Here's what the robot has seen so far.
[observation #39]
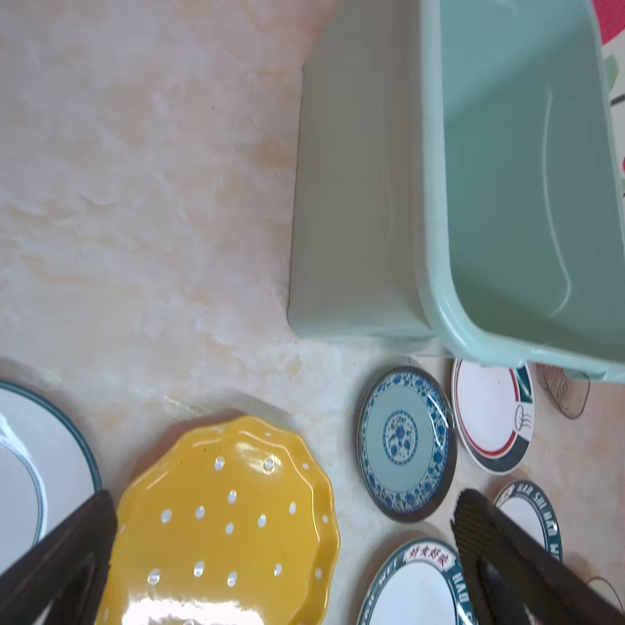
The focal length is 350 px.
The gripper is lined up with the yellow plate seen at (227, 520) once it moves 5 centimetres left and 19 centimetres down.
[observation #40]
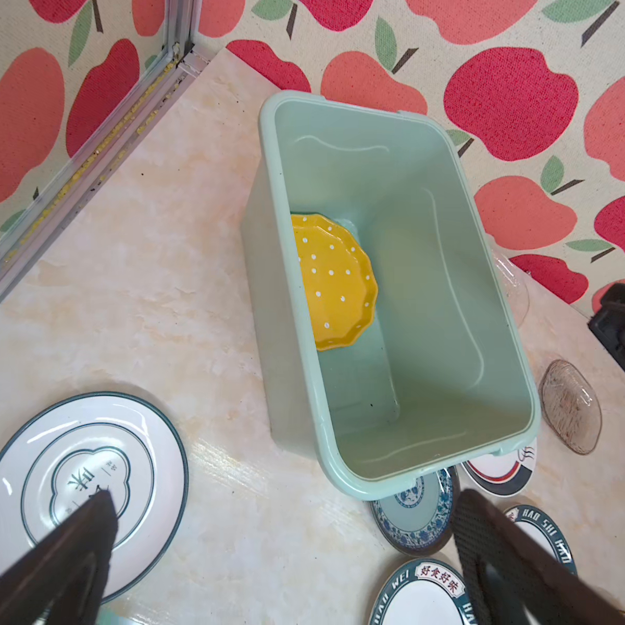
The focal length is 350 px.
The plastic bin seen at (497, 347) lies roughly 38 centimetres from the fingertips.
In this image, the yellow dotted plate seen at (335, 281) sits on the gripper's right.
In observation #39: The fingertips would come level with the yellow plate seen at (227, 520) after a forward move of 12 centimetres.
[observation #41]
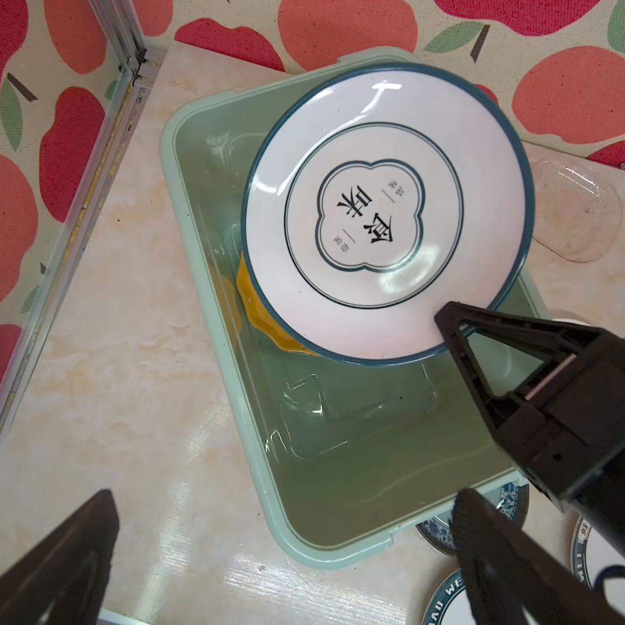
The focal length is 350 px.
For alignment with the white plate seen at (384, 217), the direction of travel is right.
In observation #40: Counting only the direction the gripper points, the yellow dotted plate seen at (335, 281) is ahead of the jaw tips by 42 centimetres.
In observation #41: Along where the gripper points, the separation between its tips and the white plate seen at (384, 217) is 17 centimetres.
